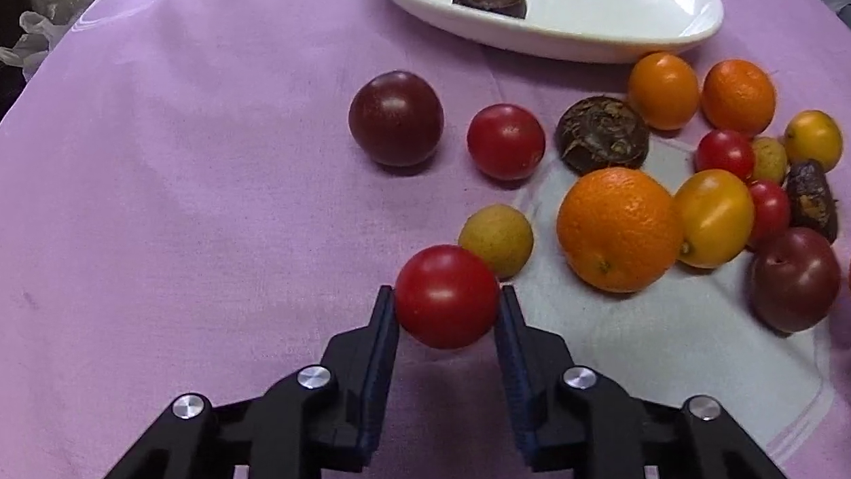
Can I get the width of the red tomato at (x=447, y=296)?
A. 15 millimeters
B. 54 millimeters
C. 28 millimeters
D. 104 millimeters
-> C. 28 millimeters
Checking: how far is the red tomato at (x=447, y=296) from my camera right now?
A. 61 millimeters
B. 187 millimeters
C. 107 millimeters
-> C. 107 millimeters
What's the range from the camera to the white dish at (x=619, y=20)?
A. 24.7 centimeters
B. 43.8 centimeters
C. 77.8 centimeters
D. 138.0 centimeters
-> A. 24.7 centimeters
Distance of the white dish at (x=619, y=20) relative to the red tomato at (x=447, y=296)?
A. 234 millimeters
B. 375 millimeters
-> A. 234 millimeters
